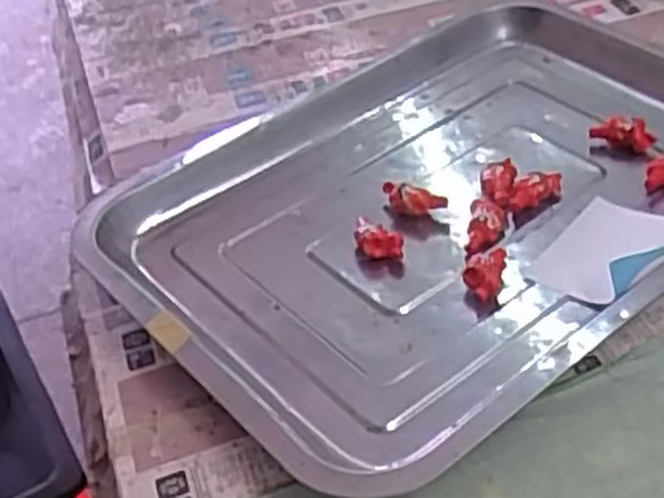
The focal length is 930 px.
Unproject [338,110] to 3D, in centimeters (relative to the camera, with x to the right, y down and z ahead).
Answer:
(0.5, -8.2, 57.1)

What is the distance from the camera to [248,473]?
396 millimetres

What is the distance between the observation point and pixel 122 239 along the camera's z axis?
50.3 centimetres

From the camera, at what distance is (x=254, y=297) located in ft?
1.557

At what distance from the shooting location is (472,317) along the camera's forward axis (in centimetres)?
44.6

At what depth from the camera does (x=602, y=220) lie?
1.577 feet

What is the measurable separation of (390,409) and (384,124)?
0.220 meters

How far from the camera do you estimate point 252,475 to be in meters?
0.394

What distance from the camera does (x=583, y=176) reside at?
515 mm

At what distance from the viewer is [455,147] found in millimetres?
551

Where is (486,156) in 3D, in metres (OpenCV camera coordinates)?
(0.090, -0.053, 0.541)

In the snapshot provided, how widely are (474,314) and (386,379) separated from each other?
60 mm

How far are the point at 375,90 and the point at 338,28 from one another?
0.429 ft

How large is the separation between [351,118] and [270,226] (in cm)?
10.0

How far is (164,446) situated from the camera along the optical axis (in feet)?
1.357

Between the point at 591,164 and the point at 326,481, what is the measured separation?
0.854ft

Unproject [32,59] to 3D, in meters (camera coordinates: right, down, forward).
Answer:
(-0.752, -0.474, 2.511)

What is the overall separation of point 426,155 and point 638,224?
0.437 feet
